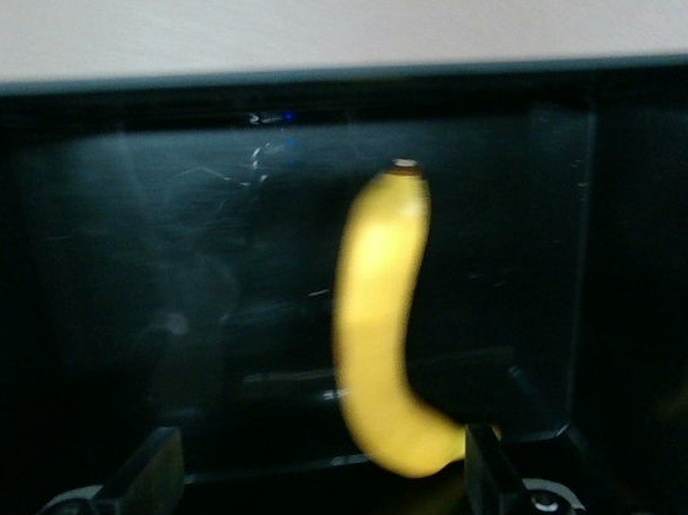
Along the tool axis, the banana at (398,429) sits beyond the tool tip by 9.7 cm.
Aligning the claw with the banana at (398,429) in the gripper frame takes 3.3 cm to the right and 4.3 cm down.
